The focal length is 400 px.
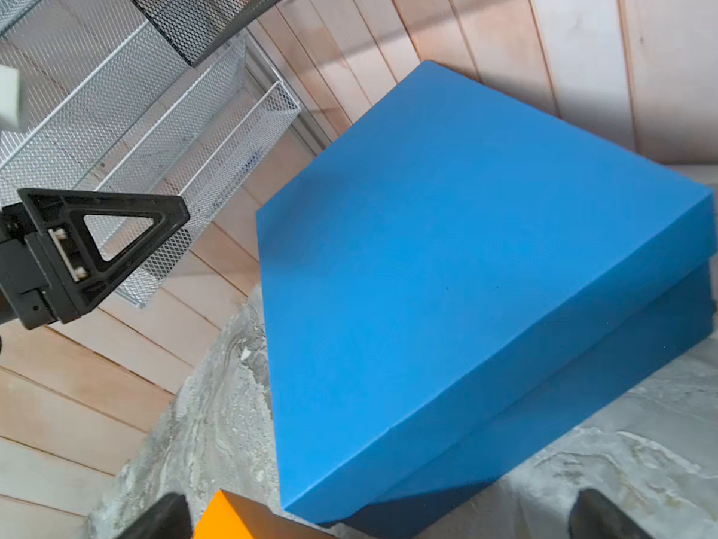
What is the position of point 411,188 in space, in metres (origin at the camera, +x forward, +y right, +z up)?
(0.308, 0.041, 0.057)

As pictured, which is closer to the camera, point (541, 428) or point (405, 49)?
point (541, 428)

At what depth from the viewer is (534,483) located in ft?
0.839

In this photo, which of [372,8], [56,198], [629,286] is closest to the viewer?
[629,286]

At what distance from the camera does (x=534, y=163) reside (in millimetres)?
245

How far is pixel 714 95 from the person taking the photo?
29.4 cm

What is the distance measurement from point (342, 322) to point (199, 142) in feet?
1.256

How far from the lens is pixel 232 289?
0.667 meters

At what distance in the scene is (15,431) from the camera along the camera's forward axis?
0.548 meters

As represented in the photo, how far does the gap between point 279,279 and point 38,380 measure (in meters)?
0.425

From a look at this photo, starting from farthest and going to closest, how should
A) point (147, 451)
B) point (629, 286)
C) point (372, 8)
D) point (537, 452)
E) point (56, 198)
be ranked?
point (147, 451)
point (372, 8)
point (537, 452)
point (56, 198)
point (629, 286)

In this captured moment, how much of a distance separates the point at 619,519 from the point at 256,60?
60.2cm

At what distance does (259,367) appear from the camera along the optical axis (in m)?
0.538

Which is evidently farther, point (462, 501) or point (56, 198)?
point (462, 501)

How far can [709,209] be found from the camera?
17.2cm

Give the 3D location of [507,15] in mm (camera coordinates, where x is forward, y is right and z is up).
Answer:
(352, 131, 206)

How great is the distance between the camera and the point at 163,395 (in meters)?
0.641

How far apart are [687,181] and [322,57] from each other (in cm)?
48.0

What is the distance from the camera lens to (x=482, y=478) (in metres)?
0.262

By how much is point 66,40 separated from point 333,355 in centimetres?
44.7

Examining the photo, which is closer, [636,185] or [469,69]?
[636,185]

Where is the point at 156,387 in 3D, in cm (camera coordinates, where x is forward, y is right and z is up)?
(63.4, -30.9, -17.0)

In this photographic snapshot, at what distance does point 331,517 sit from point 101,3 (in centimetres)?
53.0
